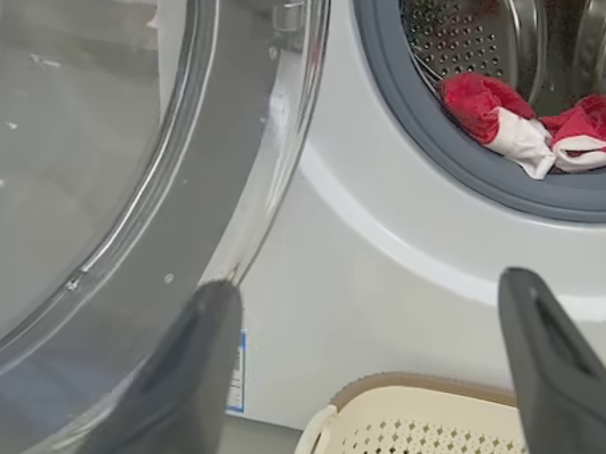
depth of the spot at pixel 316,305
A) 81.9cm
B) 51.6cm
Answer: B)
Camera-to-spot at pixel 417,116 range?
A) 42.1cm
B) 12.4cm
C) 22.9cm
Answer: A)
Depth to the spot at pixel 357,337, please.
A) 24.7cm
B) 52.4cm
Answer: B)
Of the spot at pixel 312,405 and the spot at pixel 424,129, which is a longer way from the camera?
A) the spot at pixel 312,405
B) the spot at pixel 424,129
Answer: A)
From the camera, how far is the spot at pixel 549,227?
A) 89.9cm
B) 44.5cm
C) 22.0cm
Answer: B)
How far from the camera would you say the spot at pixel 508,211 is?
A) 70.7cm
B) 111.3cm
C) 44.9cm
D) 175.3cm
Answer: C)
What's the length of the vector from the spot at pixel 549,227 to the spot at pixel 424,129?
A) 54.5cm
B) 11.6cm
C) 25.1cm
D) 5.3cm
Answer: B)
